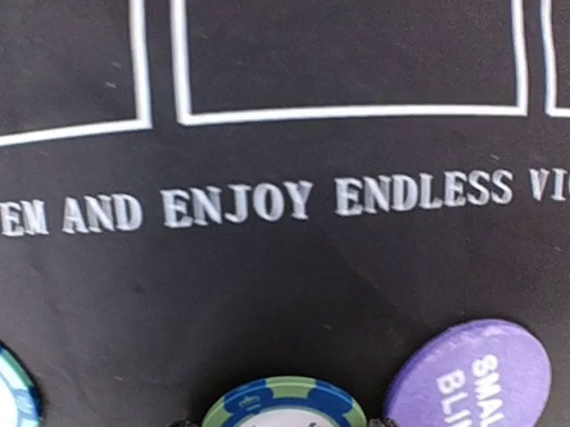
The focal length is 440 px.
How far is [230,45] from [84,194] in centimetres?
4.0

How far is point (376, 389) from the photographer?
95 millimetres

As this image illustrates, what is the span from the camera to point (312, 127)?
8.0 centimetres

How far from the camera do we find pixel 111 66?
74 mm

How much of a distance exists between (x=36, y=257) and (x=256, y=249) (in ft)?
0.15

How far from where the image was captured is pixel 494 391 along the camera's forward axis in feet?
0.31

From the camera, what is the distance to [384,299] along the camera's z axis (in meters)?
0.09

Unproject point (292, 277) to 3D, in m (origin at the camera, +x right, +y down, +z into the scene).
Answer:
(0.001, 0.013, 0.087)

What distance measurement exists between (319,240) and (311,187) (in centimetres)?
1.1

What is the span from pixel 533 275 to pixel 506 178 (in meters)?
0.03

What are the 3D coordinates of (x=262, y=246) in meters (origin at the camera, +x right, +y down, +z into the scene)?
(-0.004, 0.007, 0.085)

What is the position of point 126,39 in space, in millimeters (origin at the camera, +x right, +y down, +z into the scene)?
(-29, -33, 73)

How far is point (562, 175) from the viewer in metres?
0.09

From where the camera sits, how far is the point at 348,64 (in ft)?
0.26

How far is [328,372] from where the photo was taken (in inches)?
3.66

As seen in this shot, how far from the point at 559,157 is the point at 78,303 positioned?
11.0cm

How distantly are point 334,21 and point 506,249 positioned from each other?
61 mm

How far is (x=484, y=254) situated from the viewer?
0.293ft
